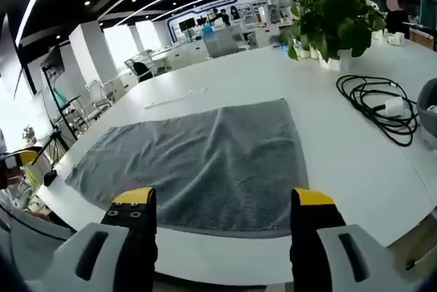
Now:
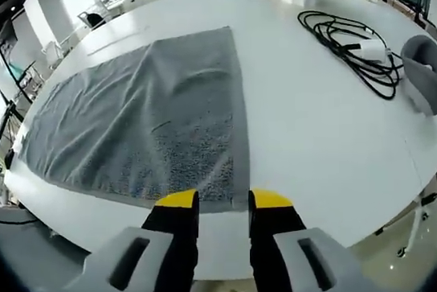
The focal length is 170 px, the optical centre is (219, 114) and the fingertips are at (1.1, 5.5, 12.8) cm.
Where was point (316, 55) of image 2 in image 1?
[352, 120]
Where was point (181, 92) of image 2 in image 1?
[257, 156]
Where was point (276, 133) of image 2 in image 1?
[327, 183]
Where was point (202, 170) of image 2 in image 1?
[280, 209]
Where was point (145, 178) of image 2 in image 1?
[235, 216]
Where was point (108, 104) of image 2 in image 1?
[187, 159]
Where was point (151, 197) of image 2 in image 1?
[242, 229]
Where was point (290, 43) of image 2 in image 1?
[332, 112]
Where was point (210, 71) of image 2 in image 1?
[278, 139]
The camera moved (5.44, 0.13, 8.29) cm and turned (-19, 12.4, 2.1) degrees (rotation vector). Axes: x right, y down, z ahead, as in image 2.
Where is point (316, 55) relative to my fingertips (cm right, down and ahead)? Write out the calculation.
Same point in image 1: (352, 120)
Lens distortion: too large to triangulate
Estimated depth ~ 23.3 cm
Right of the camera ~ 16.0 cm
Down from the camera ~ -9.7 cm
From the fingertips = (right, down, depth) - fingertips = (16.0, -9.7, 23.3) - (1.1, 5.5, 12.8) = (14.9, -15.2, 10.5) cm
Would the fingertips close on that exact spot? no
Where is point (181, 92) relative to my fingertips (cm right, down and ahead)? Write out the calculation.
Same point in image 1: (257, 156)
Lens distortion: too large to triangulate
Estimated depth ~ 22.4 cm
Right of the camera ~ -5.2 cm
Down from the camera ~ -3.0 cm
From the fingertips = (right, down, depth) - fingertips = (-5.2, -3.0, 22.4) - (1.1, 5.5, 12.8) = (-6.3, -8.5, 9.6) cm
Would the fingertips close on that exact spot? no
